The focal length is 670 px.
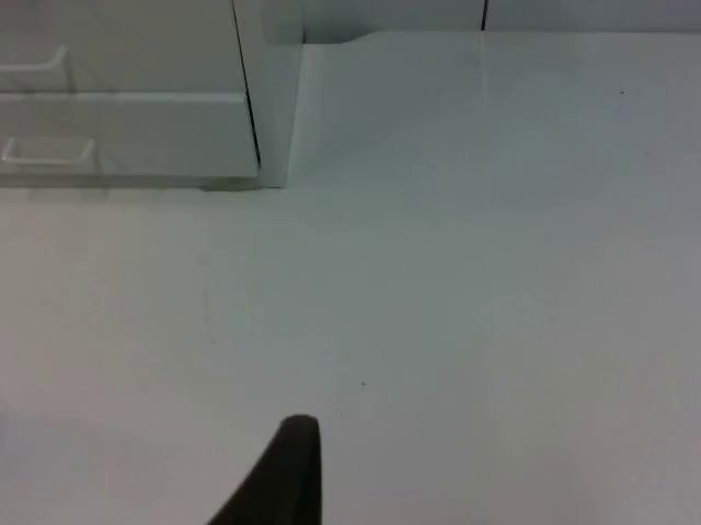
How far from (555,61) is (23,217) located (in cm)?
51.6

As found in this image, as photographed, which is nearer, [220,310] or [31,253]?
[220,310]

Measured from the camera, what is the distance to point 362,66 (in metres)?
0.678

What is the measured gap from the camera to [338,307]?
1.611ft

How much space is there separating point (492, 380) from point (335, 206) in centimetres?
20.0

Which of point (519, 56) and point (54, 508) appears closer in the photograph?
point (54, 508)

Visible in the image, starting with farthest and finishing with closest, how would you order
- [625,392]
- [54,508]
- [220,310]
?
[220,310] → [625,392] → [54,508]

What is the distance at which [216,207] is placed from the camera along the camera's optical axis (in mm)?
561

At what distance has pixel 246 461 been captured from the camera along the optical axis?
420 millimetres

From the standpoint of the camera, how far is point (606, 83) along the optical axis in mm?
646

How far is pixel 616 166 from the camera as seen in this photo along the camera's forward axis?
22.60 inches

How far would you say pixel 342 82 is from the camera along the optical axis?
0.662 m

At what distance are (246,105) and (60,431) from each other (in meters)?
0.262

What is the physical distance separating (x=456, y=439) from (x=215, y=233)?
0.831 ft

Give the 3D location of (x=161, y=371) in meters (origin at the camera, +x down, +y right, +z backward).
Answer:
(0.062, -0.130, -0.463)

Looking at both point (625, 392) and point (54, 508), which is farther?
point (625, 392)

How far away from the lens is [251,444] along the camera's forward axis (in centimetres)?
42.7

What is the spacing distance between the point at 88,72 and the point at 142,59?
0.043 metres

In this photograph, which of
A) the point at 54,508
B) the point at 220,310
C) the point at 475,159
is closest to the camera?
the point at 54,508

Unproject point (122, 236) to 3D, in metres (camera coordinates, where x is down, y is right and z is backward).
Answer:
(-0.036, -0.184, -0.543)

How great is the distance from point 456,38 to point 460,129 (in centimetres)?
14.6

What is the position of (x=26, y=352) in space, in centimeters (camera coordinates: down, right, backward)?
(5.0, -22.8, -47.7)

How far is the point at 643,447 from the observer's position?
0.417 meters
